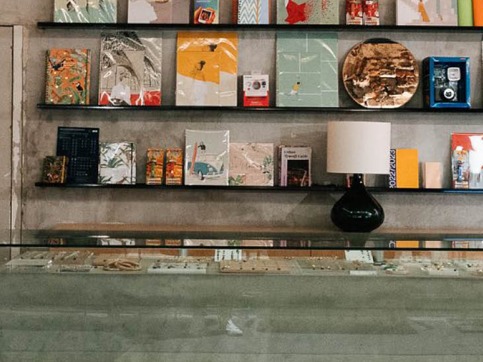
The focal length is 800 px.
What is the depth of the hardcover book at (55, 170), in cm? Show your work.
Opposite edges: (54, 155), (54, 185)
True size ≈ 18.3 cm
Size in the image = 185 − 155 = 30 px
Distance = focal length × true size / size in the image = 800 × 18.3 / 30 = 488.0 cm
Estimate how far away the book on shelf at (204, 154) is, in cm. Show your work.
Opposite edges: (207, 129), (207, 185)
True size ≈ 34.8 cm
Size in the image = 185 − 129 = 56 px
Distance = focal length × true size / size in the image = 800 × 34.8 / 56 = 497.1 cm
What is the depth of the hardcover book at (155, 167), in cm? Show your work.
Opposite edges: (155, 149), (154, 185)
True size ≈ 22.8 cm
Size in the image = √((155 − 154)² + (185 − 149)²) = 36 px
Distance = focal length × true size / size in the image = 800 × 22.8 / 36 = 506.7 cm
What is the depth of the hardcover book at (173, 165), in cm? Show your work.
Opposite edges: (174, 148), (173, 185)
True size ≈ 23.0 cm
Size in the image = √((174 − 173)² + (185 − 148)²) = 37 px
Distance = focal length × true size / size in the image = 800 × 23.0 / 37 = 497.3 cm
